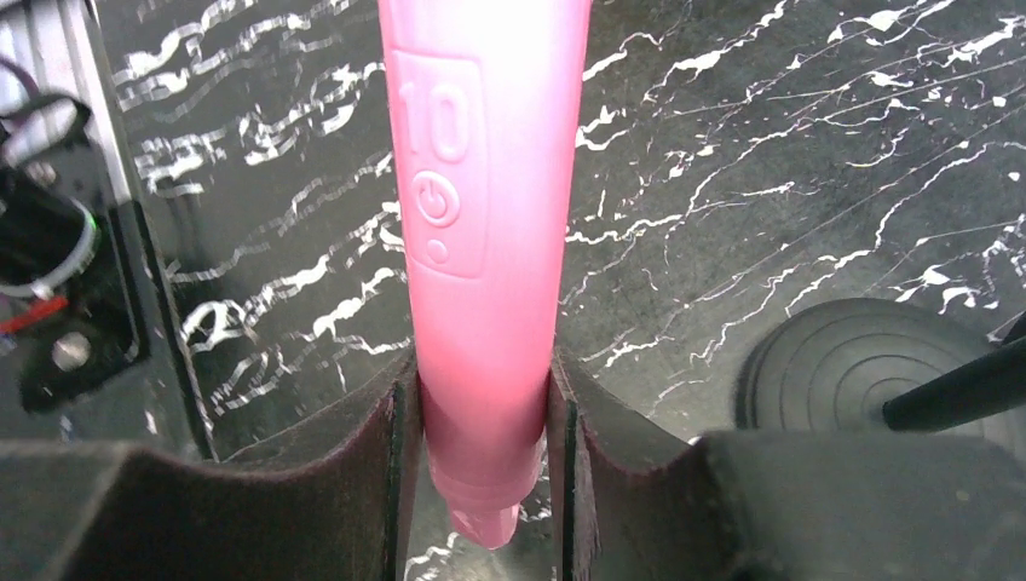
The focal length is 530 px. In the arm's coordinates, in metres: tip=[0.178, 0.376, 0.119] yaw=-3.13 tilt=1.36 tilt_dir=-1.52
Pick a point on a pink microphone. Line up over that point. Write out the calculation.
Pink microphone: at (482, 57)
Going straight down, the gripper lands at: (486, 358)
Offset right in the picture ≈ 0.018 m
Offset up in the picture ≈ 0.010 m
Picture right, in the arm's axes = (cos(yaw), sin(yaw)) = (cos(-3.13), sin(-3.13)) = (-1.000, -0.012)
Picture up, in the arm's axes = (-sin(yaw), cos(yaw)) = (0.012, -1.000)
Move = offset right · picture right + offset up · picture up = 0.018 · (-1.000, -0.012) + 0.010 · (0.012, -1.000) = (-0.018, -0.010) m
New position = tip + move = (0.178, 0.376) + (-0.018, -0.010) = (0.160, 0.366) m
Length of the move = √((-0.018)² + (-0.010)²) = 0.021 m
Lined up before the move (within 0.02 m)? 0.021 ≥ 0.02, so no
